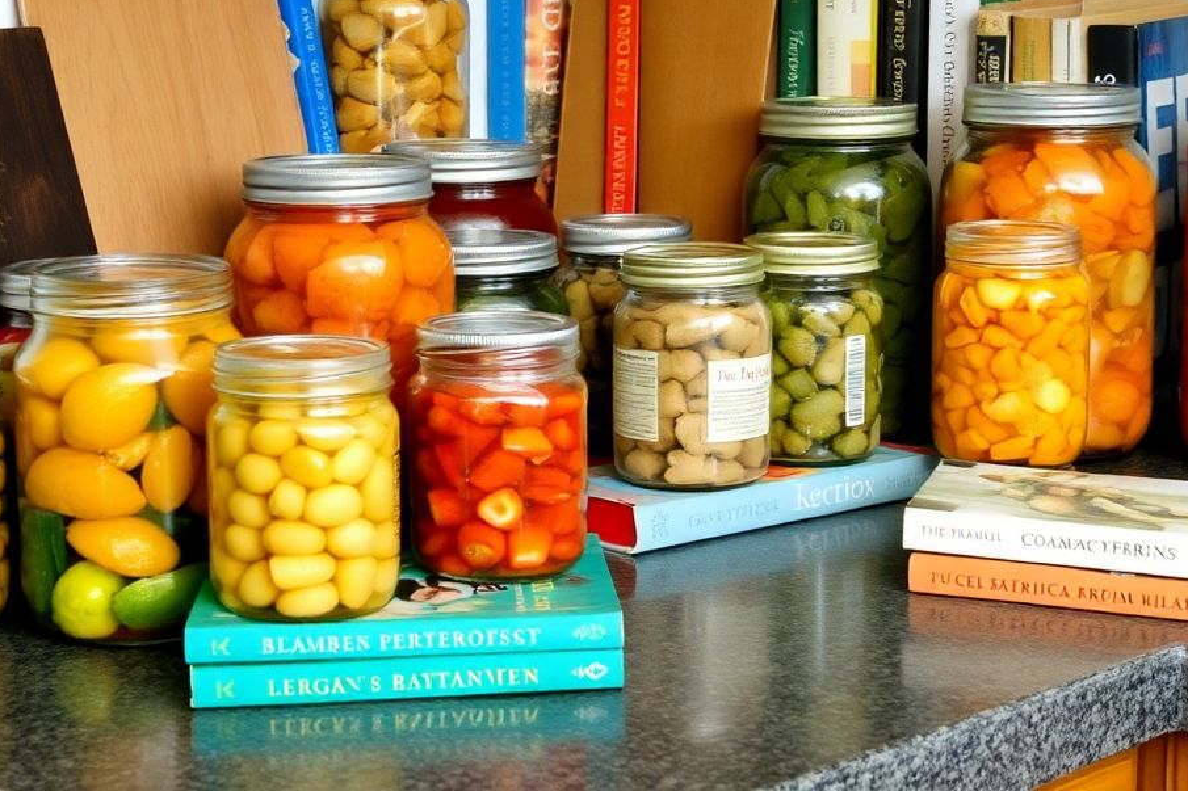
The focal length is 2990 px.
Okay, the jar of sliced carrot at (1090, 197) versus the orange book cover at (1141, 588): which one's closer to the camera? Answer in a sentence.
The nearer one is the orange book cover.
Okay, the glass mason jar at (117, 442) versus the red book cover at (625, 42): which one's closer to the camera? Answer in a sentence.
The nearer one is the glass mason jar.
Set the gripper width for the glass mason jar at (117, 442): how wide is it? Measure in m. Tell me briefly.
Around 0.08 m across.
how long is the glass mason jar at (117, 442)
Measure in m. Tell me briefly.
Probably 0.17 m.
